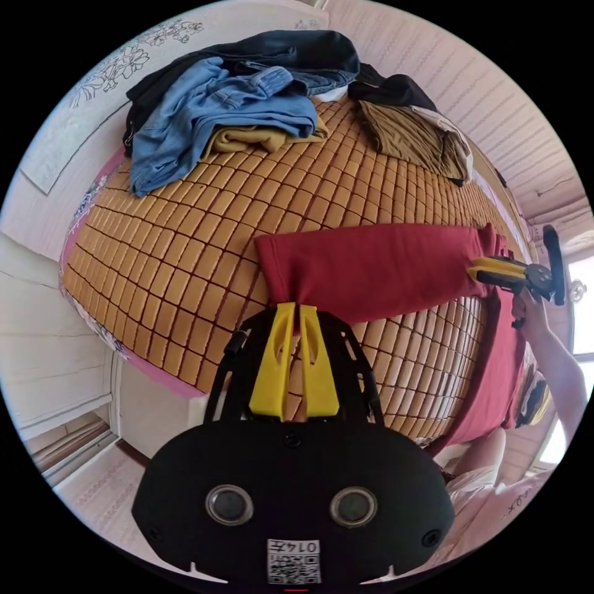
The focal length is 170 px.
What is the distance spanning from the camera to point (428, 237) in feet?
0.705

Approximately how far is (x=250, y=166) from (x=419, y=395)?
416 mm

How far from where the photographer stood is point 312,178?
0.212 m

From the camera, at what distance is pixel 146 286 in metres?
0.164

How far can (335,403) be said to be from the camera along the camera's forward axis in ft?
0.203

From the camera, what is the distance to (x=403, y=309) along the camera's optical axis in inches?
7.91

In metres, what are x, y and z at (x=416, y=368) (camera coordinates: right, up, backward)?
(0.164, -0.091, -0.201)

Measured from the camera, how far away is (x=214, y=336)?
0.571ft

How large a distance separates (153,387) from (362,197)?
0.391m

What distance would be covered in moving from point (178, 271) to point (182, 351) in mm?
92

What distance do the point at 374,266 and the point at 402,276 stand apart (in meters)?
0.044

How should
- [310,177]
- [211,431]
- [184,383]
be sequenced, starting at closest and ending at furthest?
[211,431]
[184,383]
[310,177]

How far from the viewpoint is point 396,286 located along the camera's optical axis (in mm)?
197

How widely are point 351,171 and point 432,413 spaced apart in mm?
414

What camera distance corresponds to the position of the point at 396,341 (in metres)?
0.200

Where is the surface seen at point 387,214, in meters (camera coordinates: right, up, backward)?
(0.133, 0.134, -0.223)

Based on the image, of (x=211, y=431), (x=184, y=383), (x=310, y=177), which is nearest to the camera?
(x=211, y=431)

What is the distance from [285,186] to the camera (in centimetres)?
20.5

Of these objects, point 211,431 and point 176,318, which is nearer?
point 211,431

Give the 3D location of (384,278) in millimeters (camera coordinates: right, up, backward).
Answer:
(104, 30, -195)

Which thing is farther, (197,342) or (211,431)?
(197,342)

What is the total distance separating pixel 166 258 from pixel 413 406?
387mm
